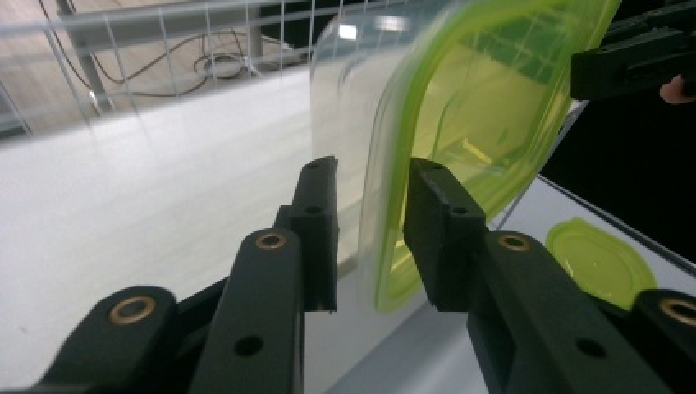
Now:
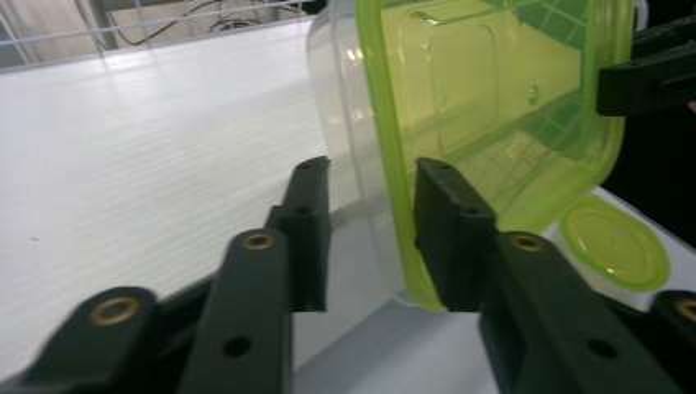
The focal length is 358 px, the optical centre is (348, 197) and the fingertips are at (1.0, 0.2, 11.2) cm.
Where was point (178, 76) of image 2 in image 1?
[164, 139]
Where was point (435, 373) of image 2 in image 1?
out of view
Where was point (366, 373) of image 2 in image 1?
out of view
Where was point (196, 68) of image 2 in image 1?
[182, 130]
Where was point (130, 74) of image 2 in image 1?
[117, 142]
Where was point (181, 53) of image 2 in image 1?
[167, 116]
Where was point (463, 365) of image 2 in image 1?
out of view
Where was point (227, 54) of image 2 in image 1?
[213, 114]
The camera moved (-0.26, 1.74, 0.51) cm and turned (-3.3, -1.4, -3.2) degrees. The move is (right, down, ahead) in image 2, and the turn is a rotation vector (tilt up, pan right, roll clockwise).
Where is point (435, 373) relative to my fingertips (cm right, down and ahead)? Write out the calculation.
Same point in image 1: out of view, so can't triangulate
Estimated depth ≈ 30.4 cm
Right of the camera ≈ 7.5 cm
Down from the camera ≈ 15.1 cm
Offset = (right, down, depth) − fingertips = (7.5, 15.1, 30.4) − (1.0, 0.2, 11.2) = (6.5, 14.9, 19.2) cm
Is that point where the fingertips would close? no
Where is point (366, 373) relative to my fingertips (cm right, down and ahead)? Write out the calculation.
Same point in image 1: out of view, so can't triangulate
Estimated depth ≈ 29.5 cm
Right of the camera = (x − centre x) × depth / focal length = (366 − 348) × 29.5 / 358 = 1.5 cm
Down from the camera = (y − centre y) × depth / focal length = (373 − 197) × 29.5 / 358 = 14.5 cm
Offset = (right, down, depth) − fingertips = (1.5, 14.5, 29.5) − (1.0, 0.2, 11.2) = (0.5, 14.3, 18.3) cm
Is that point where the fingertips would close? no
